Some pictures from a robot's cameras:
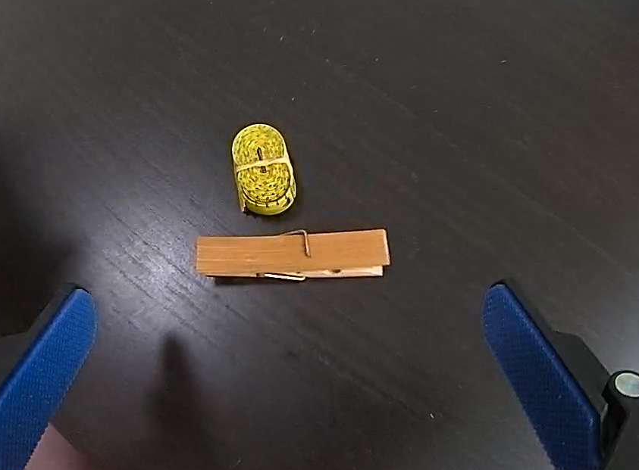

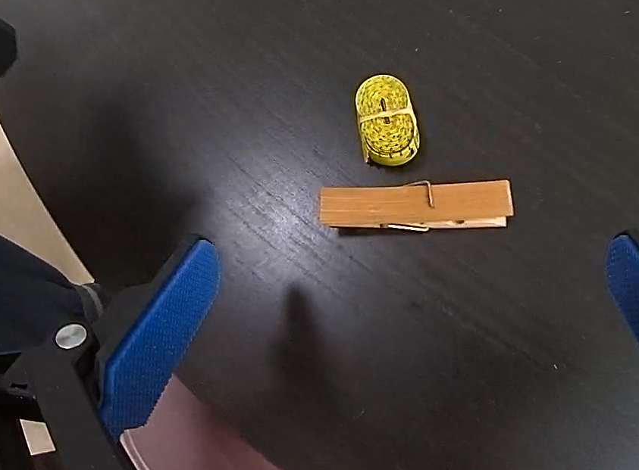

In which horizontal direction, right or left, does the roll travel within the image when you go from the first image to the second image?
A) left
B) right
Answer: B
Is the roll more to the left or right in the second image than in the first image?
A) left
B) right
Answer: B
